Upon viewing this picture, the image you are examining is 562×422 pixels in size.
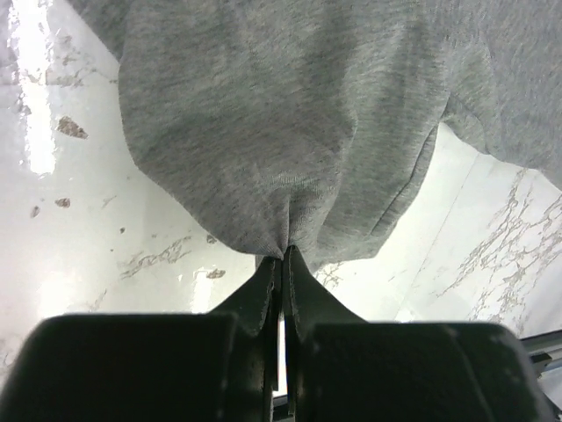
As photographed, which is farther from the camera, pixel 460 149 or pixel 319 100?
pixel 460 149

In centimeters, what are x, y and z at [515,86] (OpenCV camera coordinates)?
(13.9, -7.6, 20.6)

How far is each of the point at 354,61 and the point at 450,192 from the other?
0.434ft

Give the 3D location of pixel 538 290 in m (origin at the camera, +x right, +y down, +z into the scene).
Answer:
(0.292, 0.090, 0.392)

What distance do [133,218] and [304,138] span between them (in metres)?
0.089

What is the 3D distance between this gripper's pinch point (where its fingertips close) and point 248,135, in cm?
5.5

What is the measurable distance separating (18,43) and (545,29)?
0.257m

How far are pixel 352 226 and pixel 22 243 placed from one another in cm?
15.7

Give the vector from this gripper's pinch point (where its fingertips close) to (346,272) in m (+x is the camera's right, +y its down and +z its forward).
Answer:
(0.044, 0.024, 0.094)

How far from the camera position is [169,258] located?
0.182 metres

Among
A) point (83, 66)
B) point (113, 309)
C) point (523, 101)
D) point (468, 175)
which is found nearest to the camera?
point (83, 66)

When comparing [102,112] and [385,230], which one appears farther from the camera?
[385,230]

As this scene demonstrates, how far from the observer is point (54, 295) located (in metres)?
0.168

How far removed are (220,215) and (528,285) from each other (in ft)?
1.245

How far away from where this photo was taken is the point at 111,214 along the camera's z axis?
0.158 m

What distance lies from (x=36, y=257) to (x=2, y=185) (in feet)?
0.120

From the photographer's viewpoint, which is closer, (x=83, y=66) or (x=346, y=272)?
(x=83, y=66)

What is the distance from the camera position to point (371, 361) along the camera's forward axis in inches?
1.22

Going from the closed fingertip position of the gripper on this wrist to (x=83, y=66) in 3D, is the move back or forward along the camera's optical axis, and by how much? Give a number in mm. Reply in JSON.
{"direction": "back", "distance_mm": 23}

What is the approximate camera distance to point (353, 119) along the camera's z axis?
167 millimetres

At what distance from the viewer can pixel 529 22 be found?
18.9 cm

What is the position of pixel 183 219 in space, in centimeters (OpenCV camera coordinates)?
(-5.2, 0.4, 17.4)

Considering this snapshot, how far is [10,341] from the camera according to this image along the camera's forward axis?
6.74 inches

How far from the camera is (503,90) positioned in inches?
8.01

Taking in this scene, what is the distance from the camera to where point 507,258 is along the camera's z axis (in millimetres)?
323

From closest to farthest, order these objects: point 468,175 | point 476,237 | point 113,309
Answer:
point 113,309 < point 468,175 < point 476,237

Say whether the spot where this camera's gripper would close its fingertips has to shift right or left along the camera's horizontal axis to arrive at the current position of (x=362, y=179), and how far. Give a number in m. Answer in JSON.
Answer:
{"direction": "right", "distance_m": 0.043}
